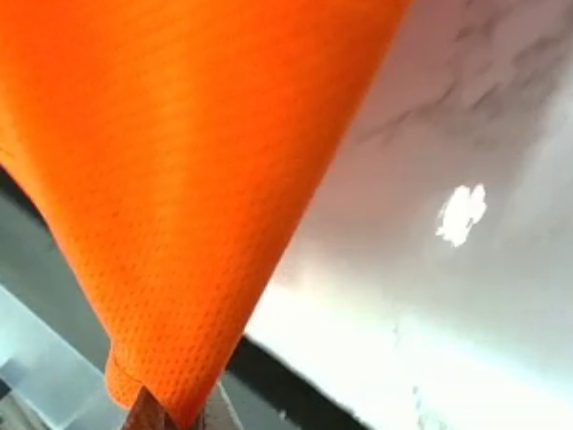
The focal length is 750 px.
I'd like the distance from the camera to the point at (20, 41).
About 12.5 centimetres.

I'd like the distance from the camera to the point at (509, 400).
About 14.2 centimetres.

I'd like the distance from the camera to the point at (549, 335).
About 12.2 centimetres.

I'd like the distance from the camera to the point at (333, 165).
About 13.1 centimetres.

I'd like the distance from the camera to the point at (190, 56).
About 10.6 centimetres.

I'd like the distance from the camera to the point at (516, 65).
About 9.3 centimetres.

